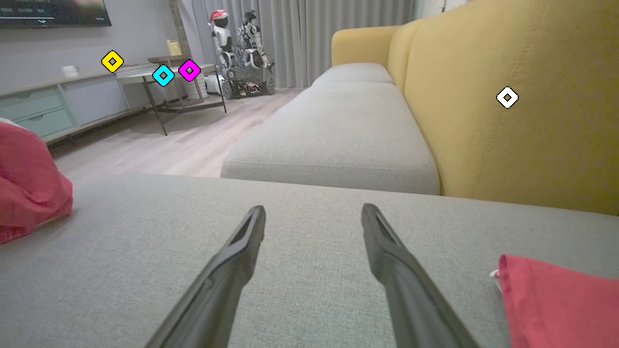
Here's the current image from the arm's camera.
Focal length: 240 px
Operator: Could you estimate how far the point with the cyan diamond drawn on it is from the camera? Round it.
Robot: 179cm
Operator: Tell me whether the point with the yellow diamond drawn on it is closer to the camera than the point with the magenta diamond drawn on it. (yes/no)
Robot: No
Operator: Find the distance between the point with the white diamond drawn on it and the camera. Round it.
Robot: 37cm
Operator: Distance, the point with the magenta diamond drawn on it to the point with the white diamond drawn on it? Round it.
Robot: 219cm
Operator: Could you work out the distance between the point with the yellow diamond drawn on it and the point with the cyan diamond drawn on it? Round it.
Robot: 107cm
